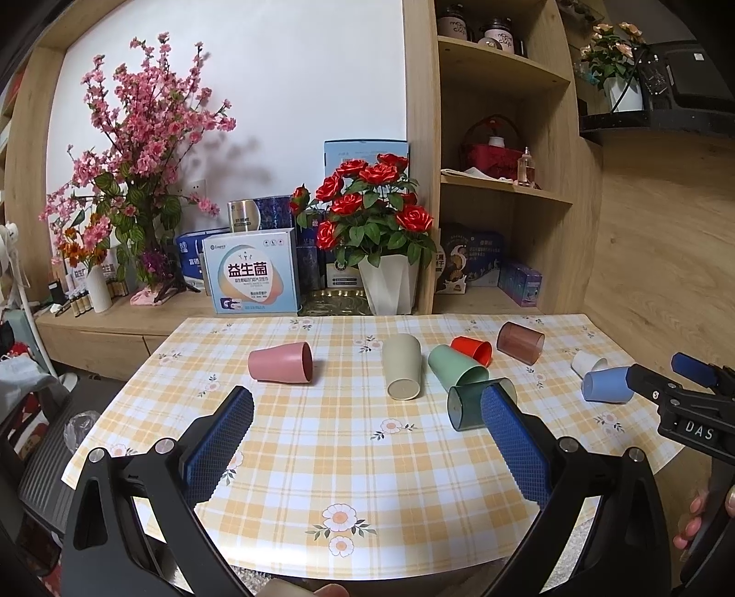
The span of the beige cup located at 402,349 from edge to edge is 63 mm.
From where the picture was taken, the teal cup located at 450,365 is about 436 mm away.
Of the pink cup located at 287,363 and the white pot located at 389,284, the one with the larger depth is the white pot.
